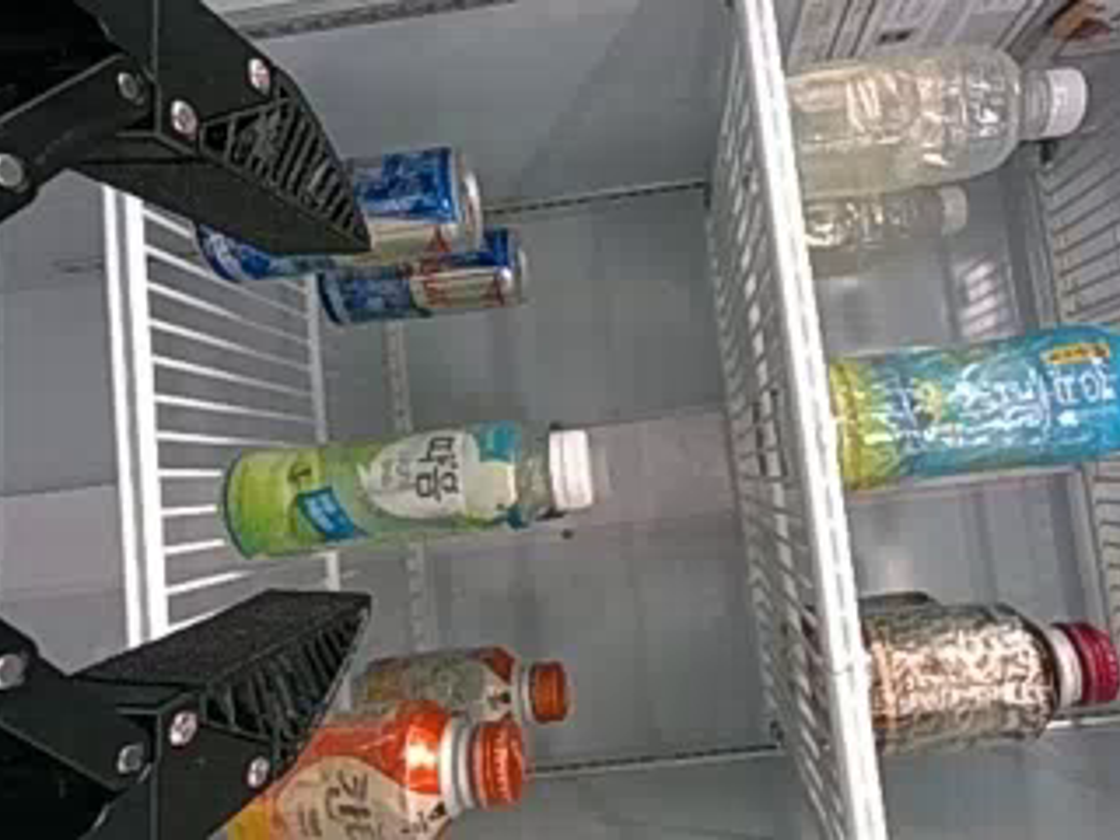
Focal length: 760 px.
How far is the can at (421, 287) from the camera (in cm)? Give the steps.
True size ~ 13.5 cm
Endpoints: (327, 310), (524, 262)
Size in pixels = sqrt((524 - 327)**2 + (310 - 262)**2) = 203 px
Depth = focal length * true size / size in pixels = 760 * 13.5 / 203 = 50.5 cm
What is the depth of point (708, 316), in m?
0.66
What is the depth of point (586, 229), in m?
0.67
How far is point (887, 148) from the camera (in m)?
0.34
